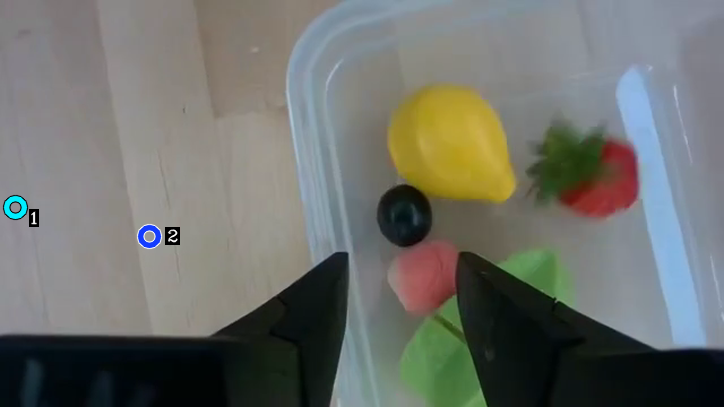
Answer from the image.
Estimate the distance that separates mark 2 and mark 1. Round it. Measured in 3D, the distance from mark 2 to mark 1 is 0.07 m.
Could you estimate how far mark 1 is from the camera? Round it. The estimated depth of mark 1 from the camera is 0.17 m.
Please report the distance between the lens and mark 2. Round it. Mark 2 lies at roughly 0.17 m from the camera.
